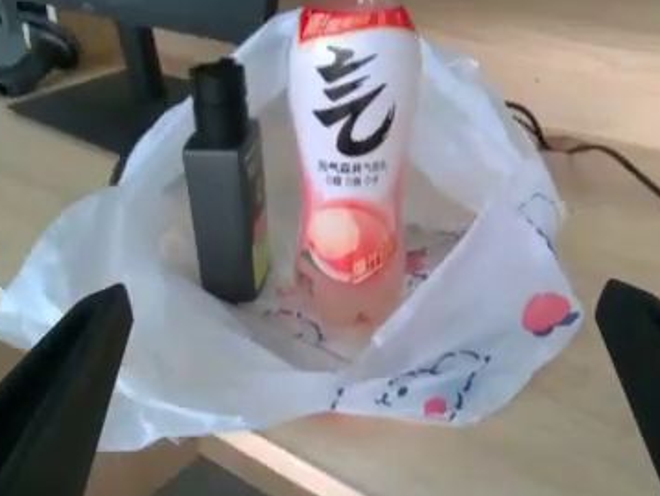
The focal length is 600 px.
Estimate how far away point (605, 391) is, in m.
0.330
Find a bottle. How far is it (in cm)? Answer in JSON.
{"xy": [356, 47], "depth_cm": 27.4}
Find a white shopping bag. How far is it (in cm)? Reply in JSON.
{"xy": [229, 366], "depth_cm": 28.8}
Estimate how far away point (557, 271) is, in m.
0.336
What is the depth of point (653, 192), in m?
0.538
